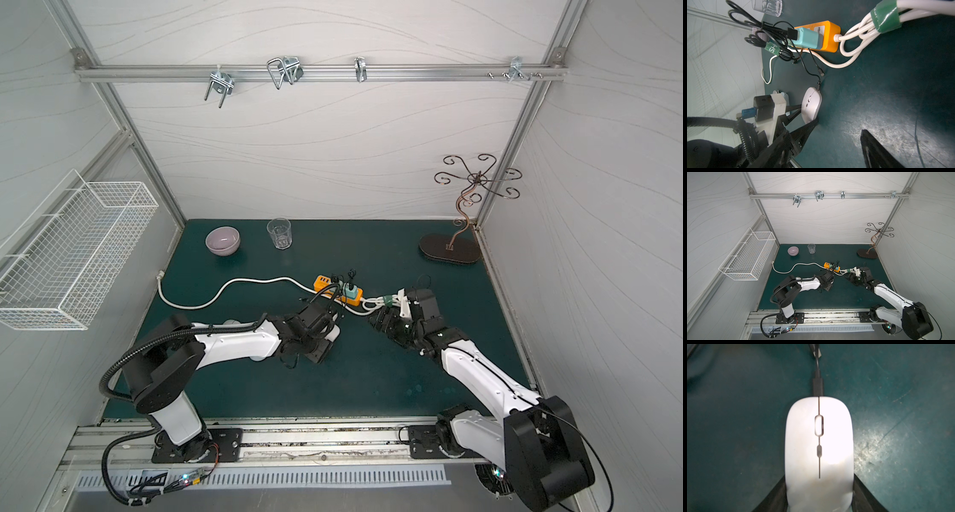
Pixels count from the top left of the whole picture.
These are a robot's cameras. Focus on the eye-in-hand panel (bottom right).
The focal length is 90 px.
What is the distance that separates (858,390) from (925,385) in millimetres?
65

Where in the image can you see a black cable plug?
[818, 386]

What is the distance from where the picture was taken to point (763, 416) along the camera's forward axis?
0.312 feet

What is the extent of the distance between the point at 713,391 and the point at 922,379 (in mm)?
209

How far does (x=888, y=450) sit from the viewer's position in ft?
0.310

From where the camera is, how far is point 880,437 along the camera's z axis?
0.308 feet

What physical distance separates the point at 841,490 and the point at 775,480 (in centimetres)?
6.6

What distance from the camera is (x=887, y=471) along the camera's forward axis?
0.095m

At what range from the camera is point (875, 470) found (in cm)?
9.5

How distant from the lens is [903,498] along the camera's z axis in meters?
0.096

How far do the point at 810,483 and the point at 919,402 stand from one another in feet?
0.417

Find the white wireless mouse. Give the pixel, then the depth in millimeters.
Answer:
[819, 437], 81 millimeters

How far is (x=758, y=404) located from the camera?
0.311 ft

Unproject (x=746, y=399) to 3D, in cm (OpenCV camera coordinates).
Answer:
(-7.4, -2.4, 9.5)

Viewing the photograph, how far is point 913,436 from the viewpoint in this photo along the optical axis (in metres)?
0.094

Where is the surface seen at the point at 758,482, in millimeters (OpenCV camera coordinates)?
(-64, 55, 97)
